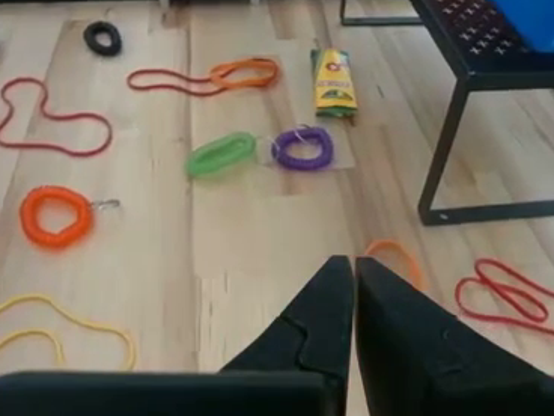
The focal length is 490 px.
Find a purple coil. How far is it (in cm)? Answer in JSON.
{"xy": [310, 134], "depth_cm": 42.6}
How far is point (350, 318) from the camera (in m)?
0.075
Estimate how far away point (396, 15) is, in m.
0.594
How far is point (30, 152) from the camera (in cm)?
39.5
